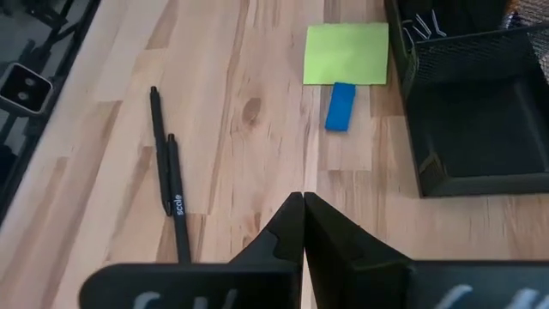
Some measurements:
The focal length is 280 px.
Do you know how wide the small blue block is?
Answer: 18 mm.
How far is the small blue block from me, looking through this camera?
(A) 346 mm
(B) 239 mm
Answer: B
Work out how far the black pen at pixel [176, 184] is from the camera's viewpoint.
(A) 515 mm
(B) 246 mm
(C) 117 mm
Answer: B
